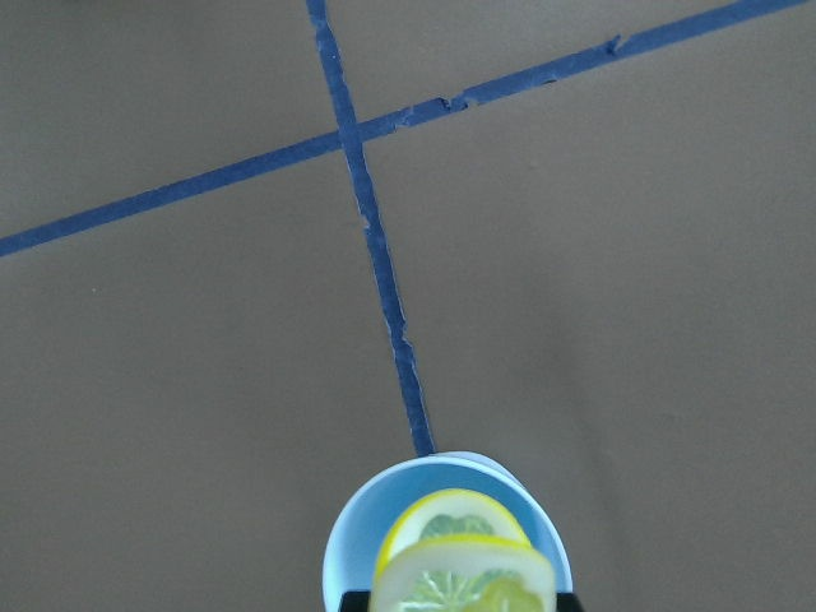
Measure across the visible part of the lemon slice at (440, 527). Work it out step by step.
True size ≈ 3.3 cm
Edges: (385, 539), (509, 513)
Size in the image = √((509 − 385)² + (539 − 513)²) = 127 px
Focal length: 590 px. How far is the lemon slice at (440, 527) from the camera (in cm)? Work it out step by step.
Depth = focal length × true size / size in the image = 590 × 3.3 / 127 = 15.3 cm
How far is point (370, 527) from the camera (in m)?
0.201
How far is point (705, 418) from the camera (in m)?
0.251
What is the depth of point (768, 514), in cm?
24.3
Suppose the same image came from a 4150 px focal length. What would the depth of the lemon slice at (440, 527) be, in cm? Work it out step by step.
Depth = focal length × true size / size in the image = 4150 × 3.3 / 127 = 107.8 cm
